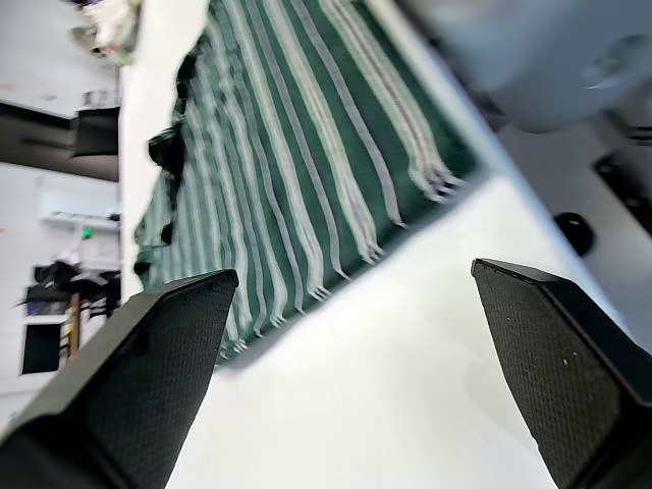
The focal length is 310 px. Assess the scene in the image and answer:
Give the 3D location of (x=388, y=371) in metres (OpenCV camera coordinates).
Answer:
(0.024, 0.048, 0.135)

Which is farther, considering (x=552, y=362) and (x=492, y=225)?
(x=492, y=225)

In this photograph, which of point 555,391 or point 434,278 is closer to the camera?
point 555,391

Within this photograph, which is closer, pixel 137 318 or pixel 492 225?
pixel 137 318

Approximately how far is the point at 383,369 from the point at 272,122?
176 millimetres

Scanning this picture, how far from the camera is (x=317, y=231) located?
0.558ft

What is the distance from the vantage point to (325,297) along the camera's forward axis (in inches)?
6.57

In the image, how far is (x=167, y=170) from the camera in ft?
1.285

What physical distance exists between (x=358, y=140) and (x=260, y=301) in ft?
0.398

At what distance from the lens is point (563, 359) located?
0.060 meters

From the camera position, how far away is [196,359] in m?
0.077

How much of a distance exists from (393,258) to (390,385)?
0.055m

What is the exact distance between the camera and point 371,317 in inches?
5.66

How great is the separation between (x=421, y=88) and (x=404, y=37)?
30 millimetres

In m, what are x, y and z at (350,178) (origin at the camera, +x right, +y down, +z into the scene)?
(0.008, -0.041, 0.153)

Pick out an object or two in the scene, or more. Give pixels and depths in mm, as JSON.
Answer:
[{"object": "shirt", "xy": [276, 173], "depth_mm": 204}]

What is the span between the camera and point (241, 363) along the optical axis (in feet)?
0.753

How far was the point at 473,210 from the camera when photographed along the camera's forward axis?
4.47 inches
